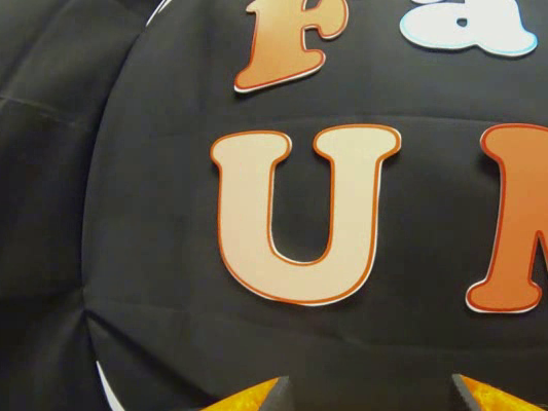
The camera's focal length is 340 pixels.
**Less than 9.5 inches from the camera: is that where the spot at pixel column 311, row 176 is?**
No.

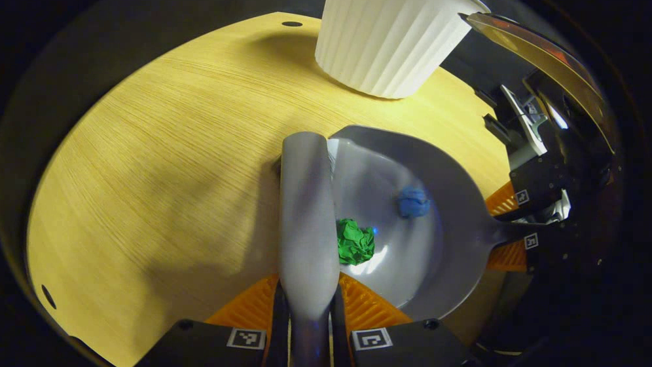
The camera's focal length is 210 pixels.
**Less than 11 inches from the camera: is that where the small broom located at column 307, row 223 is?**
Yes.

